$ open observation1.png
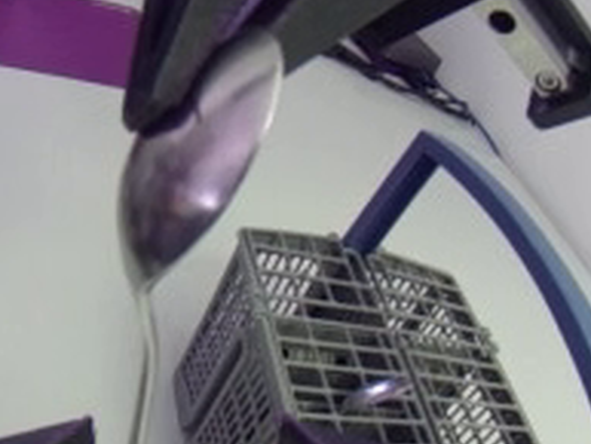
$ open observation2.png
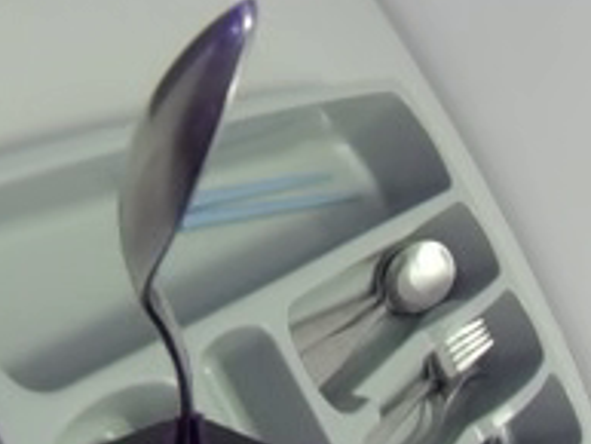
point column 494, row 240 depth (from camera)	458 millimetres
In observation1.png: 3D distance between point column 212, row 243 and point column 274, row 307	234 millimetres
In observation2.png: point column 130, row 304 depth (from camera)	283 millimetres
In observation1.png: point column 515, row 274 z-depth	761 millimetres
